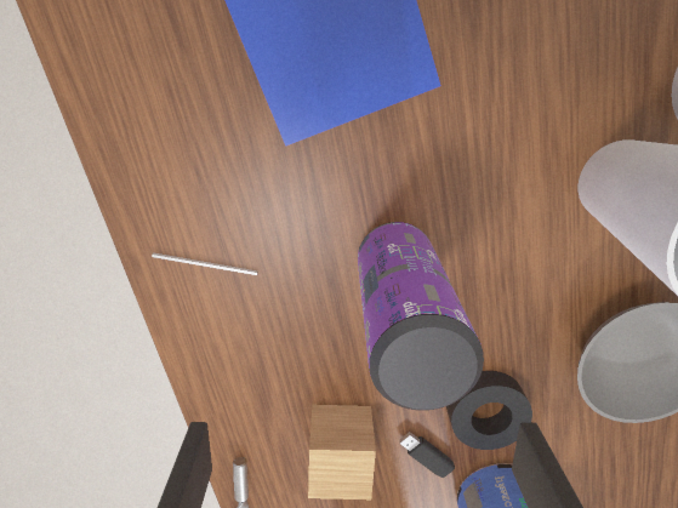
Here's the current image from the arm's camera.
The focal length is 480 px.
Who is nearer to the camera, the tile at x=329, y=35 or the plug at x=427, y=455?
tile
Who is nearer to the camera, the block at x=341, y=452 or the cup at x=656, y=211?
cup
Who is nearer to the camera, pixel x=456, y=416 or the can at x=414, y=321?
can at x=414, y=321
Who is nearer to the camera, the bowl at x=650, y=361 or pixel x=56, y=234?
bowl at x=650, y=361
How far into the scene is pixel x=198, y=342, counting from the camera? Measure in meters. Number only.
0.373
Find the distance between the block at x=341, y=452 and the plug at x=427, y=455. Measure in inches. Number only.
3.6
